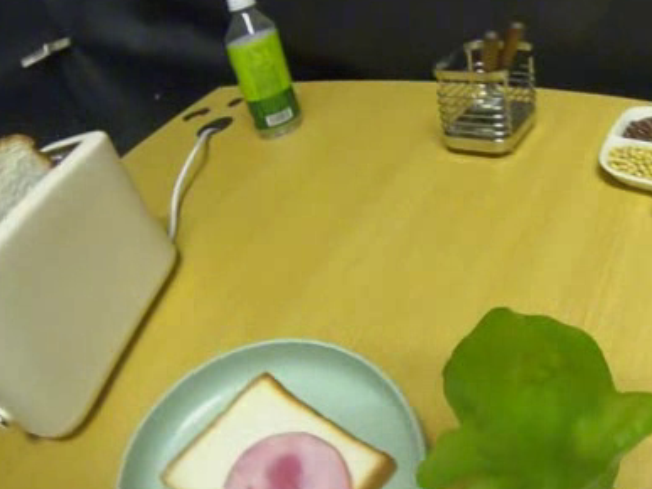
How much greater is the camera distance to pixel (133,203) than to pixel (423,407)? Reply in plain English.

Roughly 15.6 centimetres.

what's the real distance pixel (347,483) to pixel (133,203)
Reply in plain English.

Close to 33.5 centimetres.

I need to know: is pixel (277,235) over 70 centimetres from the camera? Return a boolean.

false

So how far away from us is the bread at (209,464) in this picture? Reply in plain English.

Estimated at 29.0 centimetres.

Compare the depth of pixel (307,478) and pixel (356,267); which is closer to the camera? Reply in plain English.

Pixel (307,478) is nearer.

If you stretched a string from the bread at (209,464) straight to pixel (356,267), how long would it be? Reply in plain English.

Just about 21.9 centimetres.

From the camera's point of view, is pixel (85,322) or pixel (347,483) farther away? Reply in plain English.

Pixel (85,322) sits farther back.

